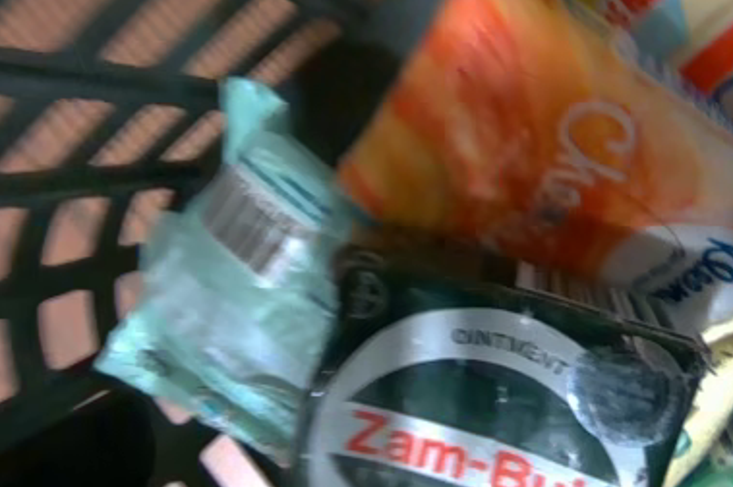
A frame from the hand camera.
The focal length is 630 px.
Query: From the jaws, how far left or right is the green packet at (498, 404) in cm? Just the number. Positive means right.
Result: 0.9
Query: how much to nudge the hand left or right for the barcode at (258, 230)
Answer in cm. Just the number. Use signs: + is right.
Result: -4.1
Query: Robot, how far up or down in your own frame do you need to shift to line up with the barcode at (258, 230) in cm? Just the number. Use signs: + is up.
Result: 0.7
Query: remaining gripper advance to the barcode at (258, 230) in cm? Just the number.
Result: 4.9
